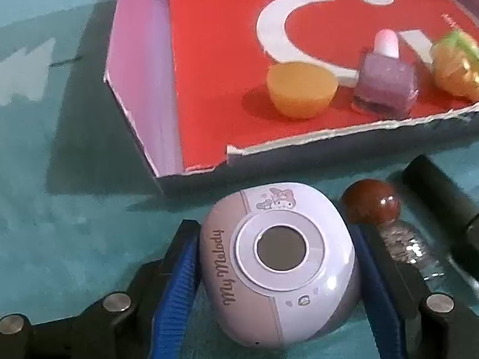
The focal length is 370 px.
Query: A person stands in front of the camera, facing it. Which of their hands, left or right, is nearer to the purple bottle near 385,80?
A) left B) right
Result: A)
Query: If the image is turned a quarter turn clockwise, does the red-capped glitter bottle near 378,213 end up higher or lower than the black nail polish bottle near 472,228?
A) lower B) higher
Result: B)
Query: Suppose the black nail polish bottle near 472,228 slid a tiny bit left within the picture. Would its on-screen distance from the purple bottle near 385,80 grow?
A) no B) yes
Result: A)
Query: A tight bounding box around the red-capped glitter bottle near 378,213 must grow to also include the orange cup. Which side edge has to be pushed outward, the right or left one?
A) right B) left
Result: B)
